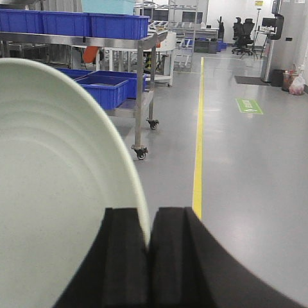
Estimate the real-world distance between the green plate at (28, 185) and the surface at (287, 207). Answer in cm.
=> About 200.5 cm, straight-line.
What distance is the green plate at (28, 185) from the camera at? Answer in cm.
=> Close to 16.3 cm.
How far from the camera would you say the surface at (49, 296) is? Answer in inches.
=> I'd estimate 6.3 in.
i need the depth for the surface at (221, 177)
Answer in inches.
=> The depth is 88.8 in.
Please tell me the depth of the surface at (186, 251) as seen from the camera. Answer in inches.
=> Approximately 3.5 in.
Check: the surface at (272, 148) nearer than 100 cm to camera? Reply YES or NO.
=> NO.
